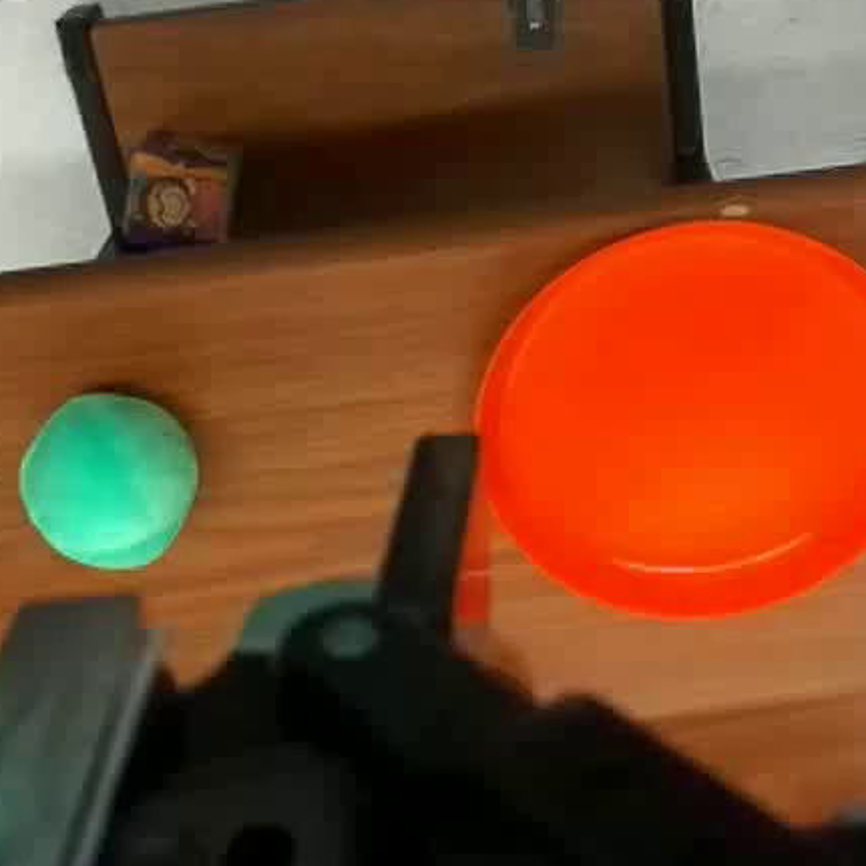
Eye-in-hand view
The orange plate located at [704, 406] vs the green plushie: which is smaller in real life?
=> green plushie
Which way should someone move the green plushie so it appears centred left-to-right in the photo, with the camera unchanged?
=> right
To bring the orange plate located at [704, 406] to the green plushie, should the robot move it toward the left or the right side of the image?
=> left
